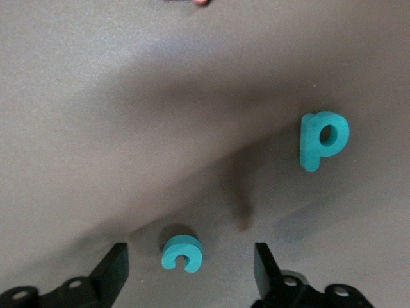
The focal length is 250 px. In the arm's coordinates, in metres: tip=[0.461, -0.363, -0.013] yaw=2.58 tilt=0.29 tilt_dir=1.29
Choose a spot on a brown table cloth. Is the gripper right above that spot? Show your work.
Brown table cloth: pixel (96, 96)
Going straight down, the gripper lands at: (191, 251)
Offset right in the picture ≈ -0.042 m
Offset up in the picture ≈ 0.102 m
Picture right, in the arm's axes = (cos(yaw), sin(yaw)) = (cos(2.58), sin(2.58)) = (-0.846, 0.533)
Picture up, in the arm's axes = (-sin(yaw), cos(yaw)) = (-0.533, -0.846)
Move = offset right * picture right + offset up * picture up = -0.042 * (-0.846, 0.533) + 0.102 * (-0.533, -0.846) = (-0.019, -0.109) m
Goal = tip + move = (0.461, -0.363) + (-0.019, -0.109) = (0.442, -0.472) m
Length of the move = sqrt((-0.019)^2 + (-0.109)^2) = 0.111 m
Lined up (within 0.02 m)? 0.111 >= 0.02, so no
